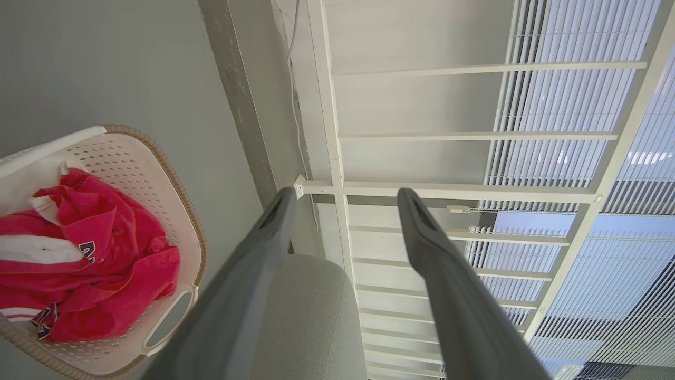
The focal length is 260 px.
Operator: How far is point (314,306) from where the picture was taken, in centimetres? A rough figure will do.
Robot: The z-distance from the camera to point (314,306) is 64 cm.
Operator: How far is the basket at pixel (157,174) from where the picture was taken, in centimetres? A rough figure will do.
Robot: The z-distance from the camera to the basket at pixel (157,174) is 37 cm.
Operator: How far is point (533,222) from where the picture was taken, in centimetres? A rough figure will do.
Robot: The z-distance from the camera to point (533,222) is 98 cm.
